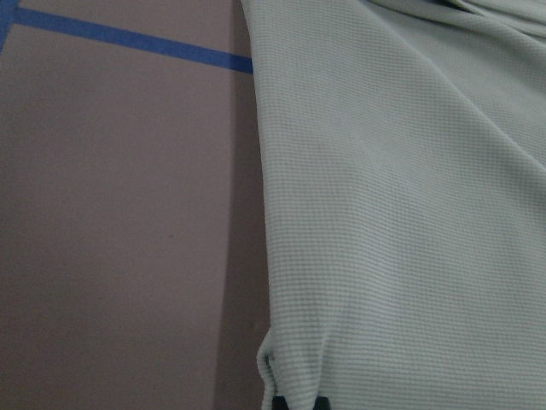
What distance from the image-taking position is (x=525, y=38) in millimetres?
261

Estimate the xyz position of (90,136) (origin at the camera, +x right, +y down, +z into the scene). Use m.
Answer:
(-0.084, -0.033, 0.184)

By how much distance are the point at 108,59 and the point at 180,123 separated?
49 mm

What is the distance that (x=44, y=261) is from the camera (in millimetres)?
164

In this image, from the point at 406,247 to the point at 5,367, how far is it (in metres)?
0.175

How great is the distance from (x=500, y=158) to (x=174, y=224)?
17.8 cm

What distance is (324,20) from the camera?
226 mm

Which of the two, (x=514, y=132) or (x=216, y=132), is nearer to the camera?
(x=216, y=132)

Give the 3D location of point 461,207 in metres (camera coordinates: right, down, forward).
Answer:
(0.101, 0.000, 0.212)

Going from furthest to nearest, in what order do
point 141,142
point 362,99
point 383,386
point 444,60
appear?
point 444,60 > point 362,99 > point 141,142 > point 383,386

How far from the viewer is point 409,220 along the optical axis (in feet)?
0.641

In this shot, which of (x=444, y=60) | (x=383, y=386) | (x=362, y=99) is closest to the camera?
(x=383, y=386)

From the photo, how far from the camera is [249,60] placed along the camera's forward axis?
215 mm

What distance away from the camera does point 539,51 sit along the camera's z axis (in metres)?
0.264

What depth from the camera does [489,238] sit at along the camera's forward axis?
210mm

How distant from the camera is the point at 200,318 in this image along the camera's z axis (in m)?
0.170

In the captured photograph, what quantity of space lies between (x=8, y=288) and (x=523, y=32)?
33.8 cm

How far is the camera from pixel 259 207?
19.1 cm

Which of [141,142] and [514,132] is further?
[514,132]

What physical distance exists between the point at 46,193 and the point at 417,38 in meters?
0.226

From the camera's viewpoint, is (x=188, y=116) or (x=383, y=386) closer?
(x=383, y=386)

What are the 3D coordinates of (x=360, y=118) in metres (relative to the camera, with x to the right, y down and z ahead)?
(0.046, -0.047, 0.211)

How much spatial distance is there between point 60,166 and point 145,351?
8.9 centimetres
